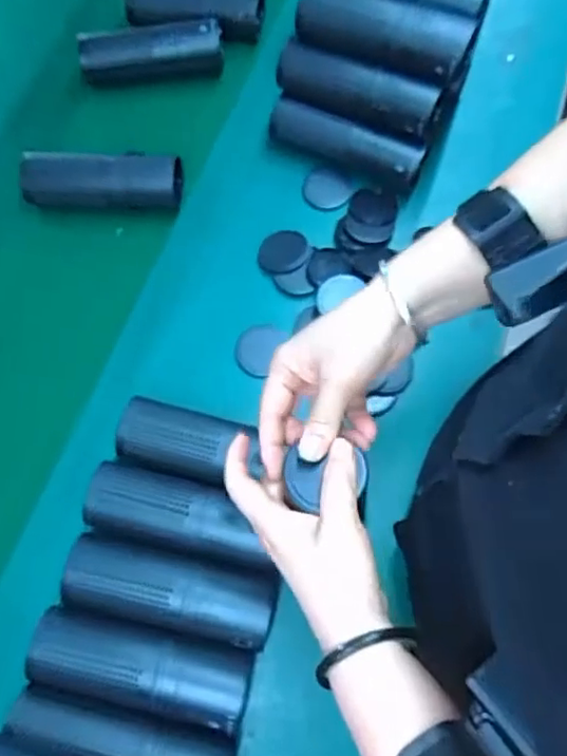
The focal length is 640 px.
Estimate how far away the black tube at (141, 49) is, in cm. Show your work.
Edges: (78, 60), (222, 48)
Real span ≈ 16.8 cm
Span in pixels = √((222 - 78)² + (60 - 48)²) = 144 px
Depth = focal length × real span / span in pixels = 640 × 16.8 / 144 = 74.7 cm
